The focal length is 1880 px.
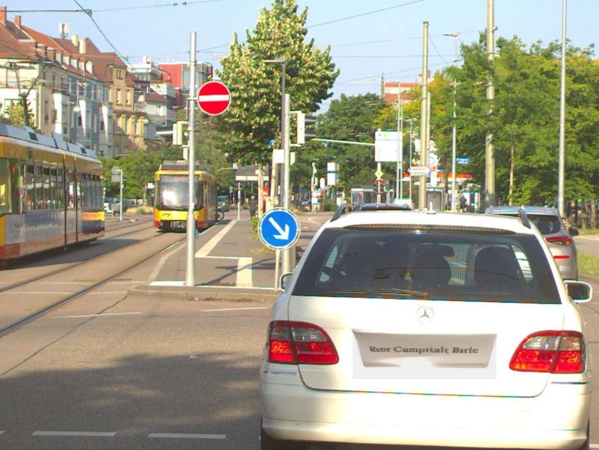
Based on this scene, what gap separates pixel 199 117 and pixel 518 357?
2479cm

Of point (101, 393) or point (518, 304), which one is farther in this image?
point (101, 393)

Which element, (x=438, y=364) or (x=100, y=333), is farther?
(x=100, y=333)

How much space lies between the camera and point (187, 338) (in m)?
20.8

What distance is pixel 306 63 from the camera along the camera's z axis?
4637 centimetres

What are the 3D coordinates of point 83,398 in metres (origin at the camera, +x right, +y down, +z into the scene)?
(-1.63, 1.29, 14.22)

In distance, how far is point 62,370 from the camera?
16.6m

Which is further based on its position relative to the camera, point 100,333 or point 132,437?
point 100,333

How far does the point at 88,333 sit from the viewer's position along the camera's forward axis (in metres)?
21.3

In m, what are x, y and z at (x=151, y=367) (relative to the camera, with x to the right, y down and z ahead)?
(-1.33, 1.27, 16.94)

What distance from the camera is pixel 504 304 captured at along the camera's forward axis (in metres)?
9.16

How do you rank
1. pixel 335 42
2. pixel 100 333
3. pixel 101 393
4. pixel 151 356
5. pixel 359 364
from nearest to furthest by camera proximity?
pixel 359 364
pixel 101 393
pixel 151 356
pixel 100 333
pixel 335 42

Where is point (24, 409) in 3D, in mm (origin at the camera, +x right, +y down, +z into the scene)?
(-1968, 1309, 13573)

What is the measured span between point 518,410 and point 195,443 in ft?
10.4

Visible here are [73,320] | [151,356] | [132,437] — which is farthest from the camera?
[73,320]

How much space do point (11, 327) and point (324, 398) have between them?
1355 centimetres

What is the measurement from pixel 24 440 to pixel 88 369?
4987 mm

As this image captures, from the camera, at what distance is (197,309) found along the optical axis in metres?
26.4

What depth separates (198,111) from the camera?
110ft

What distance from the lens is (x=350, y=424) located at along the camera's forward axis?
29.6 feet

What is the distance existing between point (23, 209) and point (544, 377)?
33894mm

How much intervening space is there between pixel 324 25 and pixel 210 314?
75.3ft

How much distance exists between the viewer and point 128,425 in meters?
12.7
